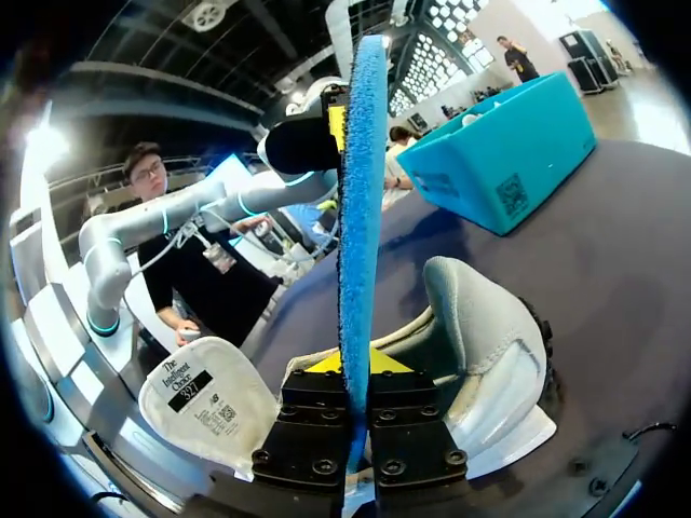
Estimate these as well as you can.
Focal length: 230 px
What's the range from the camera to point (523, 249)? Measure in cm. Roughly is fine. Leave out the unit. 21
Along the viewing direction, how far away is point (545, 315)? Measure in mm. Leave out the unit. 136
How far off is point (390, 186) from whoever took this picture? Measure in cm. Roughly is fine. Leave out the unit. 136
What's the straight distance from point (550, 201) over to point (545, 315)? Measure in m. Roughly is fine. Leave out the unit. 0.18
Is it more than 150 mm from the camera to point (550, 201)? yes
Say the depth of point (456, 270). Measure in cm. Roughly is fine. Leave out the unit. 8
